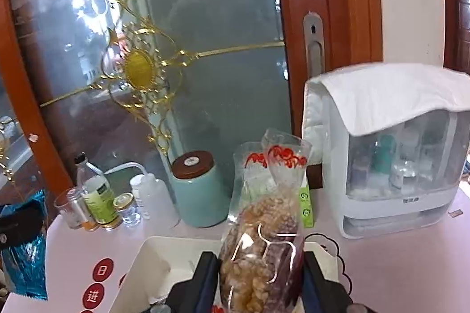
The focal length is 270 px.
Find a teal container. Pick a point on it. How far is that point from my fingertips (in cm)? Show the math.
Where the fingertips would meet: pixel (259, 263), depth: about 12.9 cm
Teal container: pixel (202, 199), depth: about 53.3 cm
Forward = object depth - fingertip depth = 53.3 - 12.9 = 40.4 cm
Right of the fingertips: about -10.9 cm
Down from the fingertips: about -1.3 cm
Total distance = sqrt(forward^2 + right^2 + down^2) = sqrt(40.4^2 + (-10.9)^2 + (-1.3)^2) = 41.9 cm
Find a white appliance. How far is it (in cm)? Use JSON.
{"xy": [404, 177], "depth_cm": 40.6}
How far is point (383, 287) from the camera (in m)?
0.401
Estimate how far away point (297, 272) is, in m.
0.101
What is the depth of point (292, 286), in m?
0.099
